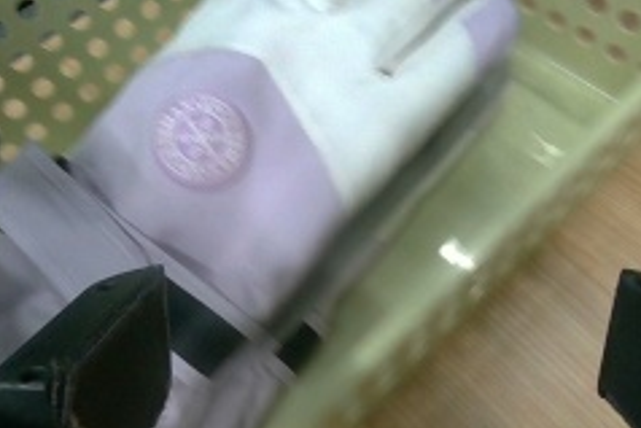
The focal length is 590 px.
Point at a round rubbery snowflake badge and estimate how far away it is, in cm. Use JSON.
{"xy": [203, 133], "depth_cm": 18.2}
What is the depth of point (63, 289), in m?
0.173
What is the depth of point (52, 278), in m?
0.174
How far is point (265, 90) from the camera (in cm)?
18.6
